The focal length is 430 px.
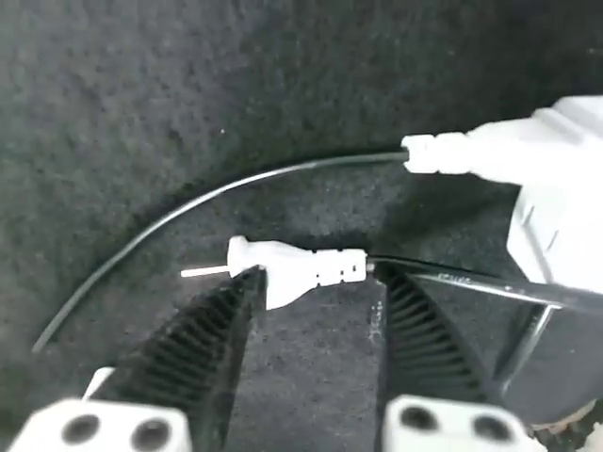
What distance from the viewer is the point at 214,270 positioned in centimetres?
12.2

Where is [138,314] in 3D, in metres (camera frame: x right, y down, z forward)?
(-0.047, 0.029, 0.130)

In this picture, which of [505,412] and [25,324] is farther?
[25,324]

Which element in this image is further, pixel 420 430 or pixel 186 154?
pixel 186 154

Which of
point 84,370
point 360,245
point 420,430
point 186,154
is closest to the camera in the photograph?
point 420,430

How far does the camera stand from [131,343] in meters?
0.137

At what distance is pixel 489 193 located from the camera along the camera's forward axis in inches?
4.52

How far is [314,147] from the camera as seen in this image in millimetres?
102

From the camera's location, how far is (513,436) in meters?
0.072

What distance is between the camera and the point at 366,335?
145 mm

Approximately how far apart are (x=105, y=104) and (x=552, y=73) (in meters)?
0.099

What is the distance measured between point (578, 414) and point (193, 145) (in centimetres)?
20.6

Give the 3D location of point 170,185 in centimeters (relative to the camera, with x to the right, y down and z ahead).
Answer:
(-3.1, -0.8, 10.5)

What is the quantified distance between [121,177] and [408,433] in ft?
0.269

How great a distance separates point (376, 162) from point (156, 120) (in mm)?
52

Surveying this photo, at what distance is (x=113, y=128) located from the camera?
0.312ft

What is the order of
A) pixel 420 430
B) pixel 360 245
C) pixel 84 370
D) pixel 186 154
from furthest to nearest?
pixel 84 370 → pixel 360 245 → pixel 186 154 → pixel 420 430

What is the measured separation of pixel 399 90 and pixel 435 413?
0.066 meters

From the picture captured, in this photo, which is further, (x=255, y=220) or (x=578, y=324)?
(x=578, y=324)

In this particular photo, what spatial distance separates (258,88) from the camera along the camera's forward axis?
9.3cm

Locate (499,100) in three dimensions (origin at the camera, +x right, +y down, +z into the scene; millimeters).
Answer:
(47, -28, 100)

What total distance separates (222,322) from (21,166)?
0.059m

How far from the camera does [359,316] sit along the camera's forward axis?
139 mm
